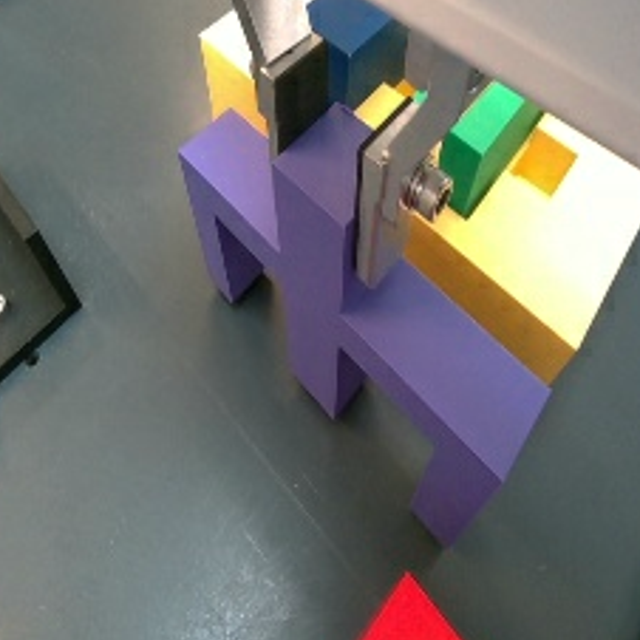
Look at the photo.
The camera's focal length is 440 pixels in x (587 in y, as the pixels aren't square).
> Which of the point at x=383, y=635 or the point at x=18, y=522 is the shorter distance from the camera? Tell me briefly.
The point at x=383, y=635 is closest.
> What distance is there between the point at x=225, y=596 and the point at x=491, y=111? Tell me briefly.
0.190 metres
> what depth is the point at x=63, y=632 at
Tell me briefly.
0.178 metres, roughly.
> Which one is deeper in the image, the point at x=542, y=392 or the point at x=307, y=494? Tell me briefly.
The point at x=307, y=494 is farther.
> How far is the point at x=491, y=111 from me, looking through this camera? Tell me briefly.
The point at x=491, y=111 sits about 0.186 metres away.
